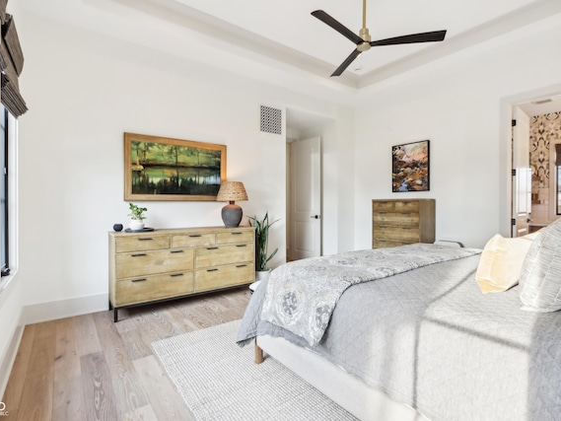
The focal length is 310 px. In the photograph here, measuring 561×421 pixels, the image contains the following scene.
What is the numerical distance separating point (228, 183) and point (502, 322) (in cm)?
308

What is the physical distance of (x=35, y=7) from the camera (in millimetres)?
2774

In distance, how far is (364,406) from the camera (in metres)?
1.34

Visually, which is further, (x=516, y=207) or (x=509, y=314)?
(x=516, y=207)

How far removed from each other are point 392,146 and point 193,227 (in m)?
3.18

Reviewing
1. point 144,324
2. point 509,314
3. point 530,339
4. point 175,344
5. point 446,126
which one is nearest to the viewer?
point 530,339

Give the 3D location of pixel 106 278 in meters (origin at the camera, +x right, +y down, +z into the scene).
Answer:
(-1.74, 0.68, 3.23)

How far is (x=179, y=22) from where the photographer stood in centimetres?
314

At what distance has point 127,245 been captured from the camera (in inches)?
114

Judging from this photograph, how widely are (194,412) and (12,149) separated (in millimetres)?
2469

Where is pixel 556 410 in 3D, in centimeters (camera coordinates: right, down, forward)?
(74, 54, 81)

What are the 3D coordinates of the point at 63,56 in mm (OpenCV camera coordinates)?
(-2012, -1431, 3002)

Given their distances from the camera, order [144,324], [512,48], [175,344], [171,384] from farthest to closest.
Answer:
[512,48]
[144,324]
[175,344]
[171,384]

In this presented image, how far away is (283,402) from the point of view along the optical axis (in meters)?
1.67

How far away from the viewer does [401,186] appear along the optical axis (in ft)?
15.3

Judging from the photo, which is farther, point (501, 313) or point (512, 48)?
point (512, 48)

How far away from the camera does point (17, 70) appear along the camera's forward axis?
7.39 feet

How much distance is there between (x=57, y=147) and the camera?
2982 mm

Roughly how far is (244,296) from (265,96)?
267cm

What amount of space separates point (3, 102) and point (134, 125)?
1.32 meters

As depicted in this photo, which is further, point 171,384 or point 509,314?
point 171,384

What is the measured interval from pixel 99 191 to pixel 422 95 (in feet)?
14.0

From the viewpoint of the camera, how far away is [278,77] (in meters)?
4.11
